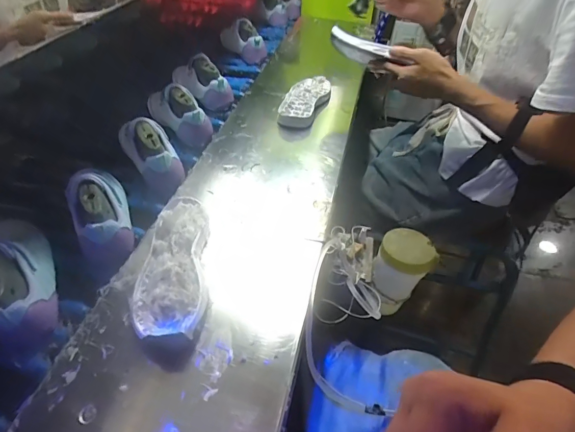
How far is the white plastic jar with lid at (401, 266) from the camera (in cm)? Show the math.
Opposite edges: (435, 247), (380, 312)
True size ~ 12.8 cm
Size in the image = sqrt((435 - 380)**2 + (312 - 247)**2) = 85 px
Focal length ~ 390 px
Distance from the camera = focal length * true size / size in the image = 390 * 12.8 / 85 = 58.7 cm
